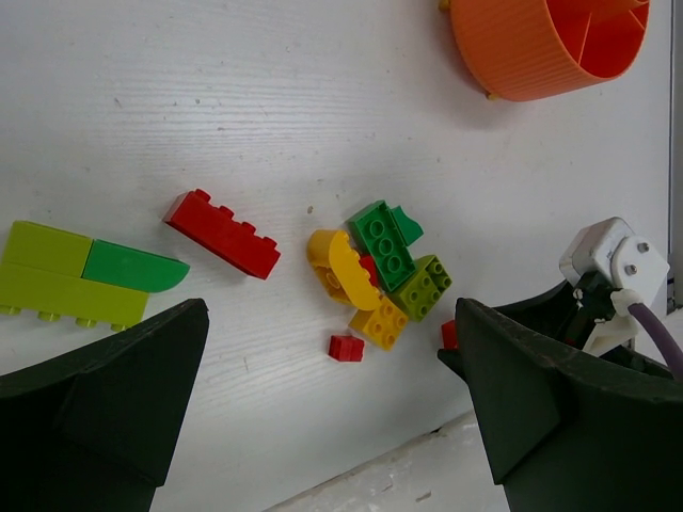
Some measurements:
Starting at the green brick @ (120, 266) and applying the offset to the tiny red brick @ (345, 347) twice, on which side of the tiny red brick @ (345, 347) do you land, right or left?
[A] right
[B] left
A
Turn the photo upside down with a half-turn. Is the tiny red brick @ (345, 347) then to the right or left of the green brick @ (120, 266)?
[A] right
[B] left
B
Of the statements the green brick @ (120, 266) is nearer or the tiny red brick @ (345, 347) is nearer, regarding closeness to the lens, which one is an error?
[A] the tiny red brick is nearer
[B] the green brick is nearer
A
